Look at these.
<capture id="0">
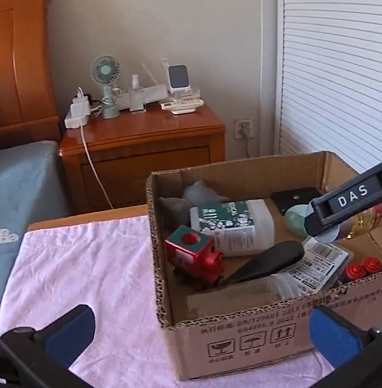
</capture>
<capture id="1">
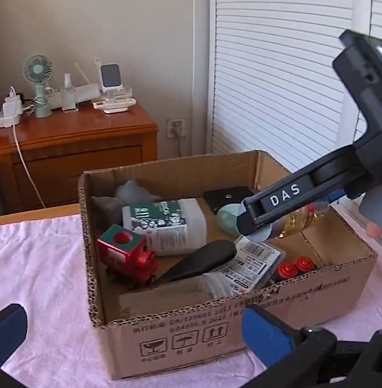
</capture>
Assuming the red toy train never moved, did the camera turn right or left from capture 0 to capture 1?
right

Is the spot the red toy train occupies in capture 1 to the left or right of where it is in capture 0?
left

